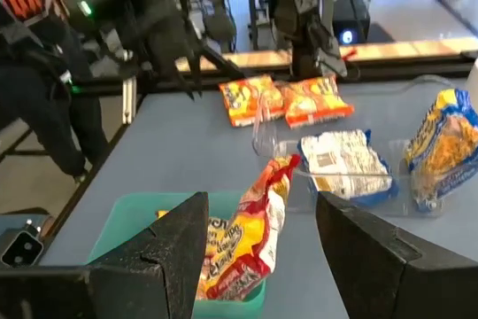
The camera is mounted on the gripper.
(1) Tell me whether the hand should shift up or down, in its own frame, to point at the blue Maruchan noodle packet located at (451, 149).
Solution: Down.
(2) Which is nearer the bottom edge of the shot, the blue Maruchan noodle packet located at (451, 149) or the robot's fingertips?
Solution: The robot's fingertips.
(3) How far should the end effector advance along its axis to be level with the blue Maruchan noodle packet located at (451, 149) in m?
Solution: Approx. 0.195m.
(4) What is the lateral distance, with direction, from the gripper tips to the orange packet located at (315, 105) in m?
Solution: 0.117m to the right.
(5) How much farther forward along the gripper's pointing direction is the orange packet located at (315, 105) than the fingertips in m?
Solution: Approx. 0.403m.
